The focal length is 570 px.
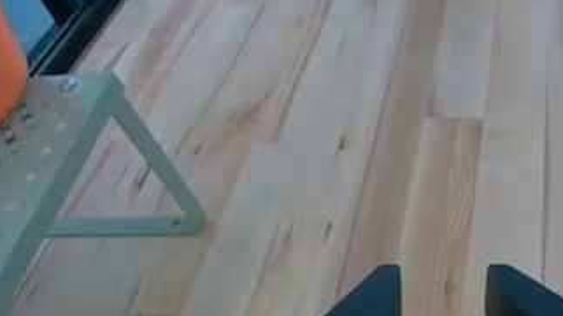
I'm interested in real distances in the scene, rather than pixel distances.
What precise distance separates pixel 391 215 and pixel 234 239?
0.361 feet

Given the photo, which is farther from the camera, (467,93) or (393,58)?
(393,58)

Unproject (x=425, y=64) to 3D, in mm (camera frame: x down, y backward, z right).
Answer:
(-77, -460, 118)

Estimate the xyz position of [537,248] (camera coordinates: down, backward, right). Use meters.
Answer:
(0.054, -0.320, 0.154)

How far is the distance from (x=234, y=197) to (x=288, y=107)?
9.3cm

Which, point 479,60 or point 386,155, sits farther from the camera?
point 479,60

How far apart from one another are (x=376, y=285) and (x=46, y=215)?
0.714ft

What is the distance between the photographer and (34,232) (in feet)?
0.88

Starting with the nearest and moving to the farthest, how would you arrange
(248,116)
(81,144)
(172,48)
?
(81,144) → (248,116) → (172,48)

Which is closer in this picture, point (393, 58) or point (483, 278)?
point (483, 278)

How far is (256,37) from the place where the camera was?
0.55m

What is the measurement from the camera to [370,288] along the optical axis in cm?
9.1

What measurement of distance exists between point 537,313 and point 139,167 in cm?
43.0

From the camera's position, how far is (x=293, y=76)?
1.639 feet

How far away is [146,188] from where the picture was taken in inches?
18.19

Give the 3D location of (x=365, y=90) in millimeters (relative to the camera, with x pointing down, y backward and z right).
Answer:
(-55, -460, 69)

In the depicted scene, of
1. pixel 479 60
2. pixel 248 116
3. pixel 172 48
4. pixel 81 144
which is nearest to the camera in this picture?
pixel 81 144

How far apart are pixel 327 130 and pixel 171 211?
13.0cm

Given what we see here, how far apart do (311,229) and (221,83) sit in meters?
0.19

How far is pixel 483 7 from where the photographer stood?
486mm

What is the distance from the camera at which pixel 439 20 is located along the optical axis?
19.32 inches

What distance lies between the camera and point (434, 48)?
469 millimetres

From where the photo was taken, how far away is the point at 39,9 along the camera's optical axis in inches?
28.35
